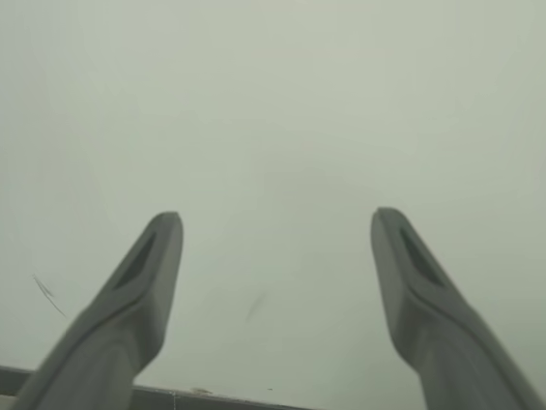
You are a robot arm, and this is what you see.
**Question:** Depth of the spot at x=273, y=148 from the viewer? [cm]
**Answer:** 48.6 centimetres.

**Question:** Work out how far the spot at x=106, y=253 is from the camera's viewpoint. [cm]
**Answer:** 55.5 centimetres.

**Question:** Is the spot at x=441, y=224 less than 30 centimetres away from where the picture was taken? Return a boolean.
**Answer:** False

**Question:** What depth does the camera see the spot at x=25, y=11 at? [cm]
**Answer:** 47.3 centimetres.

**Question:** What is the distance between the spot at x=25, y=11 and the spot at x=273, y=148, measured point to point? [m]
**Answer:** 0.275 metres.

